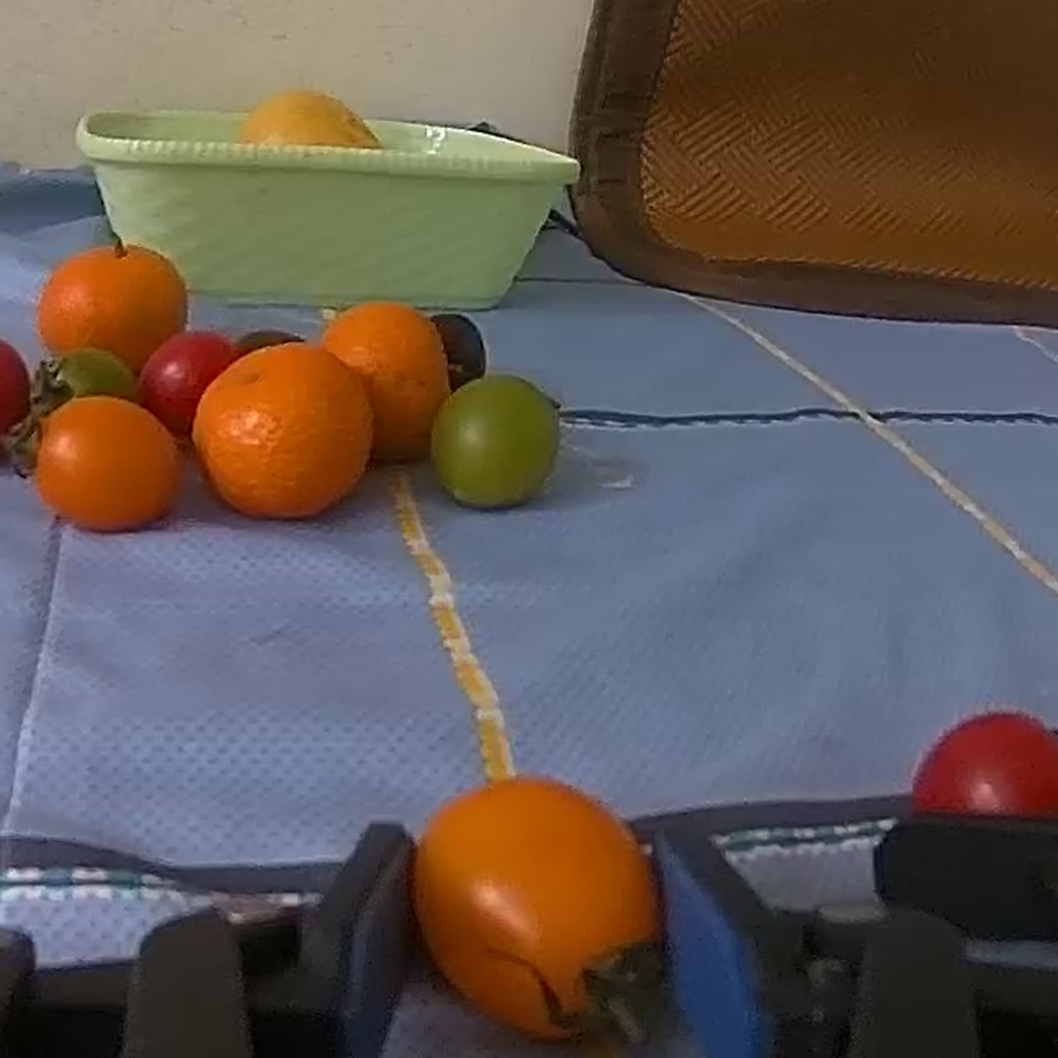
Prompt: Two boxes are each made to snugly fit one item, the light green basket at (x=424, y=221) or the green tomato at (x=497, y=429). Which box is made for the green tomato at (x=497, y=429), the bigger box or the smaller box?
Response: the smaller box

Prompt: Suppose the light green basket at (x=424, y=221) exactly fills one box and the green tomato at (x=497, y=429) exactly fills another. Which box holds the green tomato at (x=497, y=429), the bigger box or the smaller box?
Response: the smaller box

